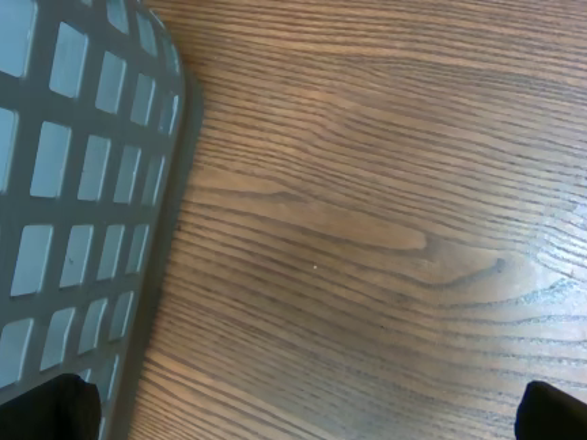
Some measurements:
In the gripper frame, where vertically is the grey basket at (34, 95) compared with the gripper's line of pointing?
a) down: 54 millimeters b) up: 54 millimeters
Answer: b)
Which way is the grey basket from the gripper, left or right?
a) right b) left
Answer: b)
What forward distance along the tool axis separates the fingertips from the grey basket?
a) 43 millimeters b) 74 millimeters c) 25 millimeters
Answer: b)
